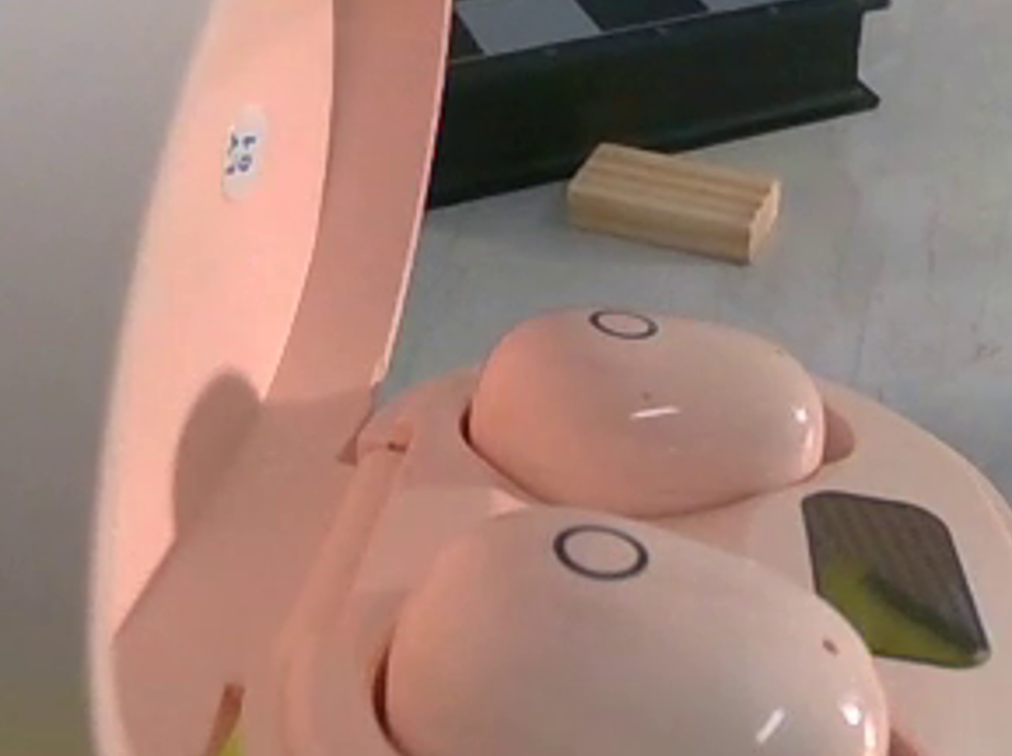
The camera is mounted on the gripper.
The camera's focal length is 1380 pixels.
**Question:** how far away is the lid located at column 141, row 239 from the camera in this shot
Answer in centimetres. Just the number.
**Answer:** 4.3

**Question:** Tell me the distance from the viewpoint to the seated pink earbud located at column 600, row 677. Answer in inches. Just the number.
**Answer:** 2.1

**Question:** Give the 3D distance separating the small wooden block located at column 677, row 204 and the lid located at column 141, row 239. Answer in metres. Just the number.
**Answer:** 0.374

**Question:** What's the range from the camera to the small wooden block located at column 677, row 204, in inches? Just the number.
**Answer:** 16.4

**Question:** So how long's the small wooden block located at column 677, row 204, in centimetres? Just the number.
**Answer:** 6.3

